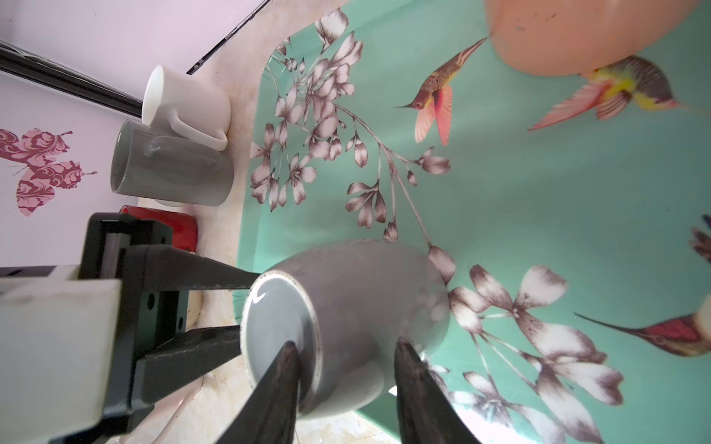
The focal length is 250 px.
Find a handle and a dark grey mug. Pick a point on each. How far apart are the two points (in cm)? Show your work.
Handle: pixel (179, 125), depth ≈ 30.6 cm
Dark grey mug: pixel (164, 167), depth ≈ 28.5 cm
Offset across the image ≈ 5.2 cm
Depth offset = 30.6 - 28.5 = 2.1 cm
Straight-line distance = sqrt(offset across the image^2 + depth offset^2) = sqrt(5.2^2 + 2.1^2) = 5.6 cm
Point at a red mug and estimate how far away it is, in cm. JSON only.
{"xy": [183, 224], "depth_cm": 38.3}
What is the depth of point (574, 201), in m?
0.131
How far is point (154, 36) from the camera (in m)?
0.466
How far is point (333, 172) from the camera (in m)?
0.236
